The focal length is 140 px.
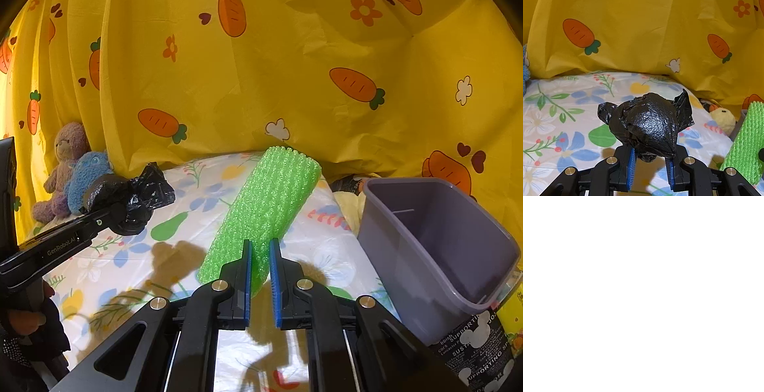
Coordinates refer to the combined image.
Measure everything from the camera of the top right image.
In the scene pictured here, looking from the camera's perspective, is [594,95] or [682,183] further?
[594,95]

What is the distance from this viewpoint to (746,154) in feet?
0.443

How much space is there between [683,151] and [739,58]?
66.4 cm

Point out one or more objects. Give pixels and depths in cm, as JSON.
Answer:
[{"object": "floral sheet", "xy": [539, 138], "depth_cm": 21.7}, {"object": "yellow carrot curtain", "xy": [641, 24], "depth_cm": 37.0}]

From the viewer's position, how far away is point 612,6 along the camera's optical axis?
0.360 m

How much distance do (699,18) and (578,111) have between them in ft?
1.741

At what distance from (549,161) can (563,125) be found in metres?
0.095

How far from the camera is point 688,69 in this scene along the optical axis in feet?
1.692

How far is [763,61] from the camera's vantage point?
428 millimetres

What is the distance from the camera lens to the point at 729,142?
300 millimetres

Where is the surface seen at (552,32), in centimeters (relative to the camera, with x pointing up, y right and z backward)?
(19.9, -27.7, -31.8)

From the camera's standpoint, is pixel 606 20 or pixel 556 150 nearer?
pixel 556 150

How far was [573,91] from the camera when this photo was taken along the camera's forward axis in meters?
0.371

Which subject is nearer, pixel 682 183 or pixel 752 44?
pixel 682 183

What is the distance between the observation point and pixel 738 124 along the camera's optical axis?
306mm

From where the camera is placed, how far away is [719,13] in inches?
16.84

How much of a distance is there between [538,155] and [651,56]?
0.414m

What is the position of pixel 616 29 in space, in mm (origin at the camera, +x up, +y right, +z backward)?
(220, -89, -400)
